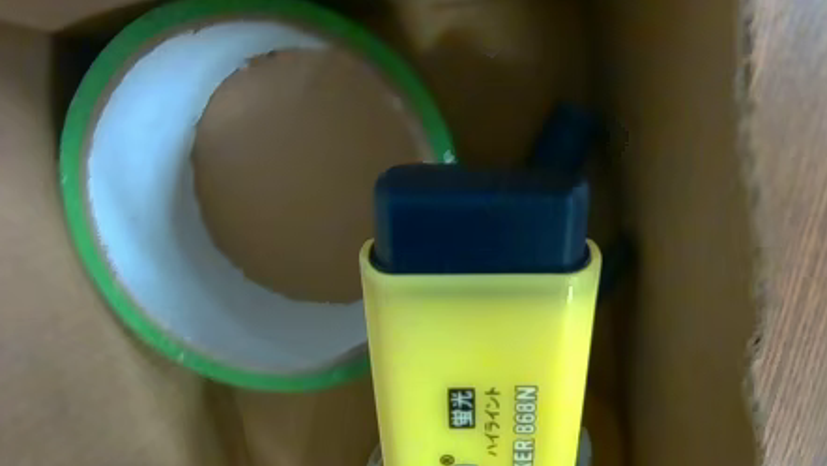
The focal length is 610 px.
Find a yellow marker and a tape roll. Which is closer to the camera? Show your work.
Yellow marker: at (479, 335), depth ≈ 6.5 cm
Tape roll: at (261, 341), depth ≈ 16.1 cm
Compare the depths: 6.5 < 16.1
Closer to the camera: yellow marker
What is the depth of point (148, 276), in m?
0.15
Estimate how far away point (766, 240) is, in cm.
19.0
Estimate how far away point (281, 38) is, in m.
0.16
